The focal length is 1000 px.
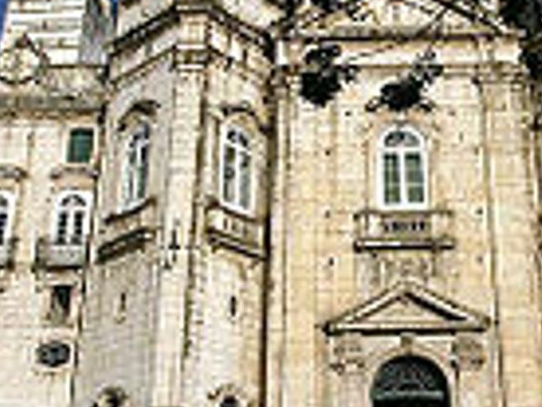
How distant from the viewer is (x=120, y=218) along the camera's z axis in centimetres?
2740

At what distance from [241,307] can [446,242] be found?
18.1 ft

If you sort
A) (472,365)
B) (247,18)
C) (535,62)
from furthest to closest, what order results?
1. (247,18)
2. (472,365)
3. (535,62)

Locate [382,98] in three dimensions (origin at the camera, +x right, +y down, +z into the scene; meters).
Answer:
(1.56, -1.47, 13.97)

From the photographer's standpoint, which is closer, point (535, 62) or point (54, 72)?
point (535, 62)

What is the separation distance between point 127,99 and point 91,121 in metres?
2.73

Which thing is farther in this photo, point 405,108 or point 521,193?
point 521,193

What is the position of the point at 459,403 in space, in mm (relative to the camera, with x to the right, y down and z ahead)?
(4525, 4823, 24019)

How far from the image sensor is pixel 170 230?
25.6m

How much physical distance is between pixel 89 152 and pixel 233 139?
224 inches

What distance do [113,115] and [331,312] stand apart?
9.01 m

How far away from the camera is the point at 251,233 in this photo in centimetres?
2705

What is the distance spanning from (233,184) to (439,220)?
5.64 meters

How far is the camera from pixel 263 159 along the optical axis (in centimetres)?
2839

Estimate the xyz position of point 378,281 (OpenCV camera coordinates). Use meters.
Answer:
(2.77, 2.00, 25.75)

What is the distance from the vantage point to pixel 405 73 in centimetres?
2828

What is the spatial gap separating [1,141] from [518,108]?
51.3ft

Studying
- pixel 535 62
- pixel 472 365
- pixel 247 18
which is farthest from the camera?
pixel 247 18

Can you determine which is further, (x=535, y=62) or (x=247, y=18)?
(x=247, y=18)

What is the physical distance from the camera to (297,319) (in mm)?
25303

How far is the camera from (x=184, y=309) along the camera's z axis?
24804 mm

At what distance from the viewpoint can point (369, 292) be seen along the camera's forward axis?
25659mm

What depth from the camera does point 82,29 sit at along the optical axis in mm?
53535
